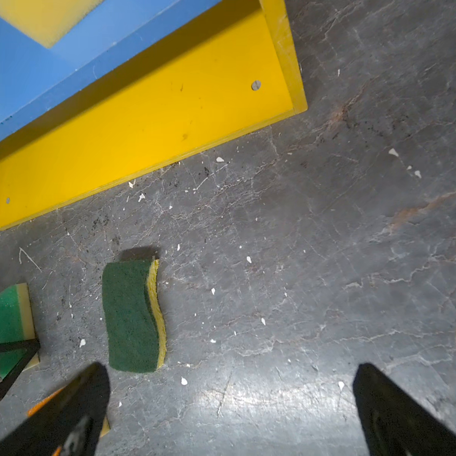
The width of the dark-green sponge at [132, 315] is 6.6 centimeters.
Of the blue board and the dark-green sponge at [132, 315], the more remote from the camera is the dark-green sponge.
